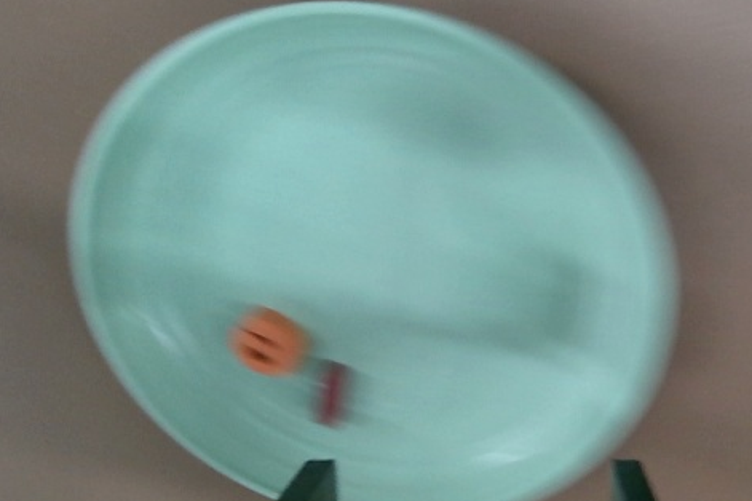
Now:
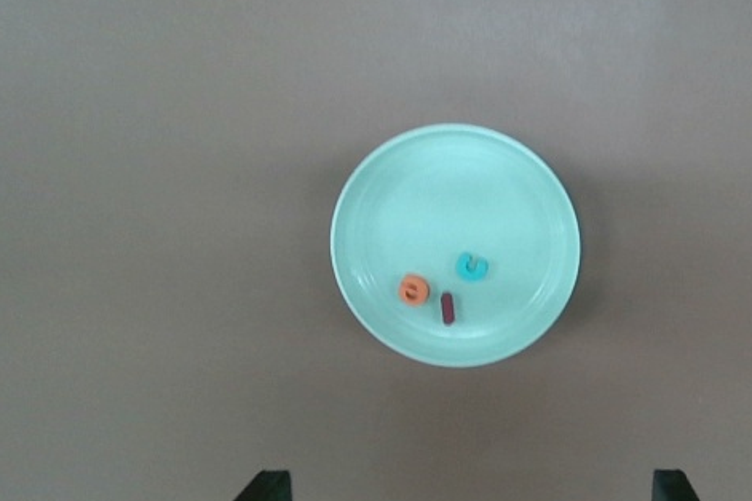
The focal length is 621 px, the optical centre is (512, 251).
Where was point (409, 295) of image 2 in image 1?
[260, 355]
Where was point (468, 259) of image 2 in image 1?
[398, 316]
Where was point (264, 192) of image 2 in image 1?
out of view
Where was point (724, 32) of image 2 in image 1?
out of view
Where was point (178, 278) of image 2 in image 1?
out of view
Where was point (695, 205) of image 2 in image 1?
out of view
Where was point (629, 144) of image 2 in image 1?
out of view
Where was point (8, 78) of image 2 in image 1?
out of view
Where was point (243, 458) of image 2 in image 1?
out of view
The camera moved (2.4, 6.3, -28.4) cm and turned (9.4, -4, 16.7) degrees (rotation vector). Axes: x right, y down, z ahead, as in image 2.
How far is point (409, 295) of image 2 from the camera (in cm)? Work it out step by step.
In image 1: (260, 355)
Lens distortion: small
Corrected for the turn = (260, 355) rotated by (-9.4, 4, -16.7) degrees = (353, 523)
Shift in y = 523 - 295 = 228 px
Pixels from centre = 523 - 251 = 272 px
Depth = (focal length * move down - pixels from centre * move ahead) / shift = (621 * 6.3 - 272 * (-28.4)) / 228 = (3912.3 - (-7724.8)) / 228 = 11637.1 / 228 = 51.0 cm
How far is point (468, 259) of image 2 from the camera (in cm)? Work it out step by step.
In image 1: (398, 316)
Lens distortion: small
Corrected for the turn = (398, 316) rotated by (-9.4, 4, -16.7) degrees = (478, 444)
Shift in y = 444 - 259 = 185 px
Pixels from centre = 444 - 251 = 193 px
Depth = (focal length * move down - pixels from centre * move ahead) / shift = (621 * 6.3 - 193 * (-28.4)) / 185 = (3912.3 - (-5481.2)) / 185 = 9393.5 / 185 = 50.8 cm
